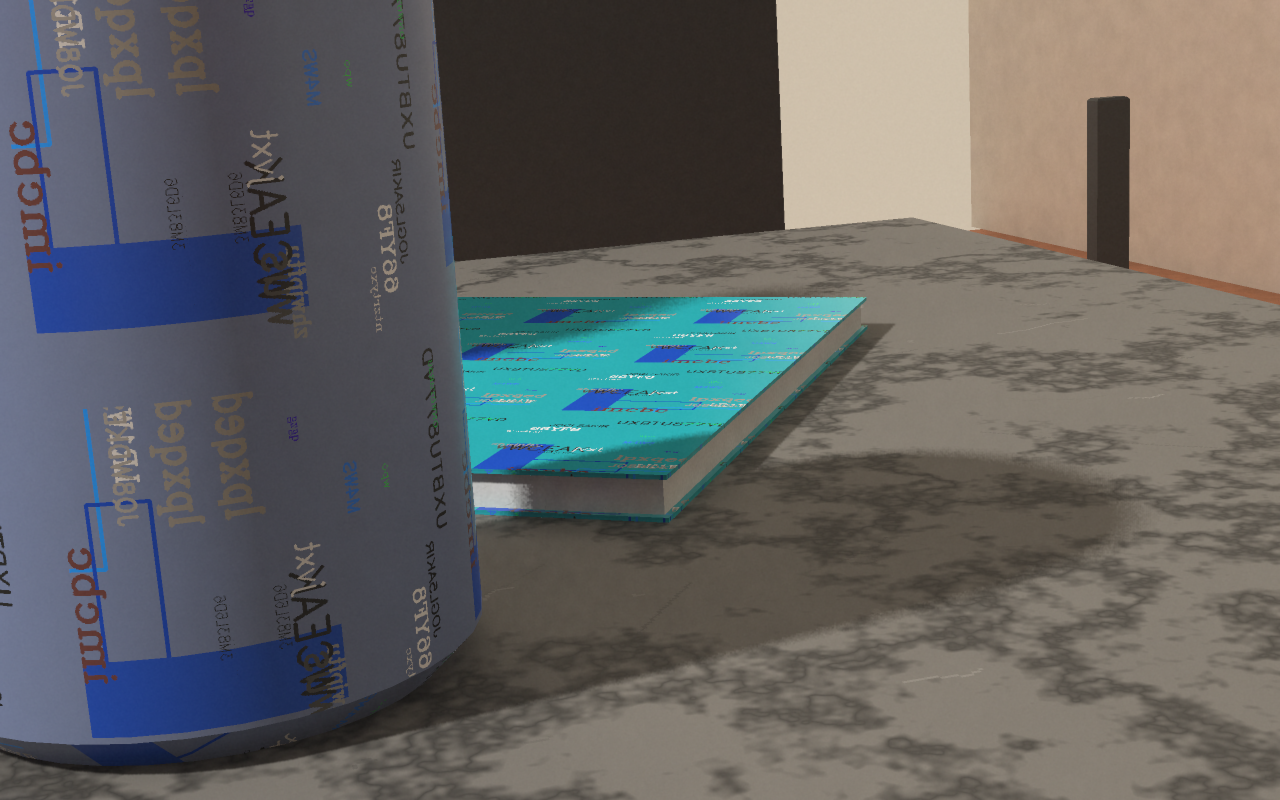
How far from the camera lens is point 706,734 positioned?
249 mm

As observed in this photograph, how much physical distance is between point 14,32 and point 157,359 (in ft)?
0.148

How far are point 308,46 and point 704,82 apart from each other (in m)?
0.724

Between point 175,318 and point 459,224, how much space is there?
2.283 feet

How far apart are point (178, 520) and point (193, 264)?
35mm

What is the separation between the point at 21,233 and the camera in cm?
22.6

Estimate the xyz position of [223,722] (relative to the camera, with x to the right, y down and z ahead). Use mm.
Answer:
(-58, 45, 243)

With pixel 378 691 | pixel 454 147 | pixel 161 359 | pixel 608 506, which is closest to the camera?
pixel 161 359

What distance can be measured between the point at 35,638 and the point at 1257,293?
164.06 inches

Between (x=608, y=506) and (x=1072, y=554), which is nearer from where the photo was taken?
(x=1072, y=554)

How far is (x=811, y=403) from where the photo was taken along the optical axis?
1.452 feet

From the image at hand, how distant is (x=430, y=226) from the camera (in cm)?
25.9

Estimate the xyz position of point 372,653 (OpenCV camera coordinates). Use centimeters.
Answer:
(-3.9, 3.7, 25.4)

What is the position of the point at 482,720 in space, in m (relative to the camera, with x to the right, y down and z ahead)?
(-0.023, 0.047, 0.258)

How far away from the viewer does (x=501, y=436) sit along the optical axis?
1.266ft

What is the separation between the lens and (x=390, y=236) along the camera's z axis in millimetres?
249

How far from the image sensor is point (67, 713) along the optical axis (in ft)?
0.793

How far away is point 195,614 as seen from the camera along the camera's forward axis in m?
0.239

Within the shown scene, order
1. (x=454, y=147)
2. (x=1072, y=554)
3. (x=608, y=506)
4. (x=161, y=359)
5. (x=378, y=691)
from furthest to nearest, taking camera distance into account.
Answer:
(x=454, y=147)
(x=608, y=506)
(x=1072, y=554)
(x=378, y=691)
(x=161, y=359)

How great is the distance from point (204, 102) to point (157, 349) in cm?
3.3

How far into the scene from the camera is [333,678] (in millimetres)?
250

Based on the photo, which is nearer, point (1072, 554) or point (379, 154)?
point (379, 154)
